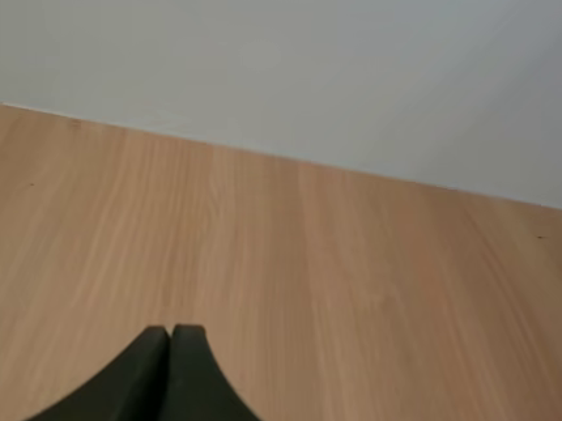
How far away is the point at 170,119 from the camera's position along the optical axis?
46.6cm

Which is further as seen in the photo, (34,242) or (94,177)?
(94,177)

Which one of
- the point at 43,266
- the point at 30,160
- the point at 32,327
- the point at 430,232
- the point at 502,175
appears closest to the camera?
the point at 32,327

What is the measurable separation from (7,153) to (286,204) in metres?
0.240

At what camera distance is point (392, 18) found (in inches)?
16.26

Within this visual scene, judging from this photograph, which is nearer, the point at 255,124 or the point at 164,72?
the point at 164,72

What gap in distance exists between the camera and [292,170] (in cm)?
48.6

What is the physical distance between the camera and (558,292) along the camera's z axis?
1.486 ft

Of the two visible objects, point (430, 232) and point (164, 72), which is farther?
point (430, 232)

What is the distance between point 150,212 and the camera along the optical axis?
393 millimetres

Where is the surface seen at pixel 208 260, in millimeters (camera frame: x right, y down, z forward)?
(-54, 37, 372)

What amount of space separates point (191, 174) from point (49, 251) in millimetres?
145

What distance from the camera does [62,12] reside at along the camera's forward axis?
39.6 cm

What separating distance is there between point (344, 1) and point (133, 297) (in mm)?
276

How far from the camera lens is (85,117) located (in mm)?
461

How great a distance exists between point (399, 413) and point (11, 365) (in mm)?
233

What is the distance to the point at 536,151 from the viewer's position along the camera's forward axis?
1.664 feet

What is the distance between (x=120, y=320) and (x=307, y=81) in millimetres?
258

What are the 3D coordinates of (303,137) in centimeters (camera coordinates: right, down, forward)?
(2.1, -6.9, 48.6)

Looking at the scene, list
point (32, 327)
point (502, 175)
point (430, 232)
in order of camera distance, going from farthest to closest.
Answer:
1. point (502, 175)
2. point (430, 232)
3. point (32, 327)

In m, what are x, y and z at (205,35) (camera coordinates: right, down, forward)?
(-0.062, -0.145, 0.415)

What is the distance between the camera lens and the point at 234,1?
1.303 ft

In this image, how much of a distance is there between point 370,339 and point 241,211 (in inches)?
5.70
